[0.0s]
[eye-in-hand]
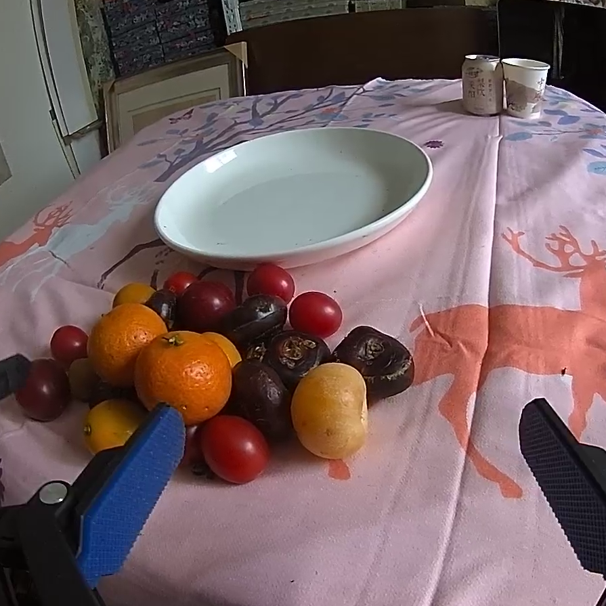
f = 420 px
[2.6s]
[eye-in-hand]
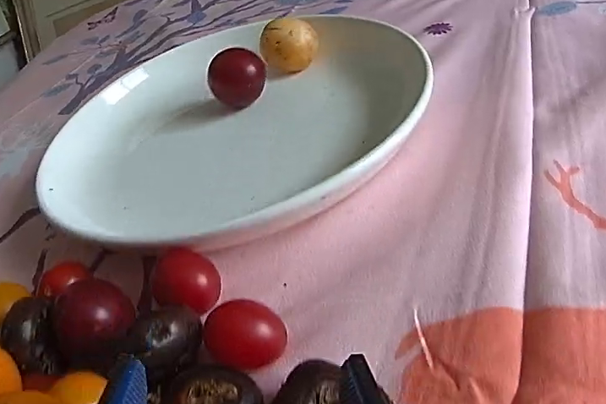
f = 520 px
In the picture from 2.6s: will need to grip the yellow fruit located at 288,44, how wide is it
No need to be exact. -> 0.04 m.
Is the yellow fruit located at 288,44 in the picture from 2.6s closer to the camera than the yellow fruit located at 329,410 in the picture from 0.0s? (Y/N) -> N.
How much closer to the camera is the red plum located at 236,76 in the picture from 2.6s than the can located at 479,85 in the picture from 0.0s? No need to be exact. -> 0.21 m.
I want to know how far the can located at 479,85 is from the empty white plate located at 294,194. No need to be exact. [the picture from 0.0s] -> 0.36 m.
